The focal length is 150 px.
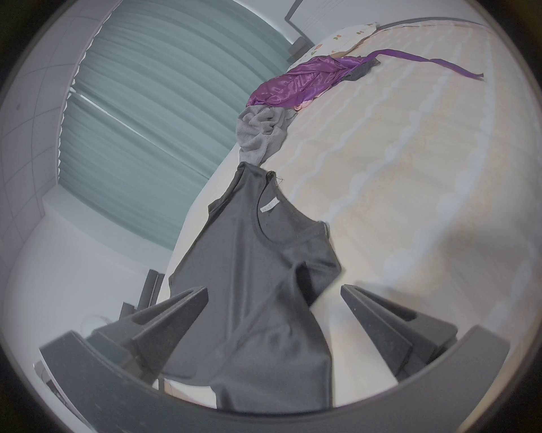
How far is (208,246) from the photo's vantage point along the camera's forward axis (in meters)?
0.36

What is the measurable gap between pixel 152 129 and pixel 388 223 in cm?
198.9

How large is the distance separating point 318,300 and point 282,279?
0.150ft

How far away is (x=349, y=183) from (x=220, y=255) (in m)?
0.26

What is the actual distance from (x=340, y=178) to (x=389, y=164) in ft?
0.18

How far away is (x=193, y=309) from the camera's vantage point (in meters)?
0.07

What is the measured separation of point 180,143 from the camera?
135.1 cm

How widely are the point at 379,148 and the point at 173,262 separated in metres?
1.03

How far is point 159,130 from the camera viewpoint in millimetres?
1201

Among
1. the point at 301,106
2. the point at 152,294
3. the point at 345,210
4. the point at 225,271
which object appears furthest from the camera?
the point at 152,294

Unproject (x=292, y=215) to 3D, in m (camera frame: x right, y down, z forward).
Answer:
(0.028, -0.002, 0.186)

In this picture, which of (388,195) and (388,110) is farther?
(388,110)

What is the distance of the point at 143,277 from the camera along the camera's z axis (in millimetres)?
1694

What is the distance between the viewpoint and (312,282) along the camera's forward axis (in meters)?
0.12

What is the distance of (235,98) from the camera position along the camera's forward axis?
1.20 meters

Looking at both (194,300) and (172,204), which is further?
(172,204)

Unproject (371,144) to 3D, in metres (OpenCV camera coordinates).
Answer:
(0.116, -0.084, 0.139)

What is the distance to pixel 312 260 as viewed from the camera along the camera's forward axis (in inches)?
5.08

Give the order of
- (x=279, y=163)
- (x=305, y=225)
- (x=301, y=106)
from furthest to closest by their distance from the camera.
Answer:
(x=301, y=106) → (x=279, y=163) → (x=305, y=225)

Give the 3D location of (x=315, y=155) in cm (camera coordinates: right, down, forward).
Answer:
(6.8, -9.4, 20.8)

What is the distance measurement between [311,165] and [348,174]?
69 mm

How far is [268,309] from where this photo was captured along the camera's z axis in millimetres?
137

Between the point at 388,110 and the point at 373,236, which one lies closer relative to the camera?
the point at 373,236
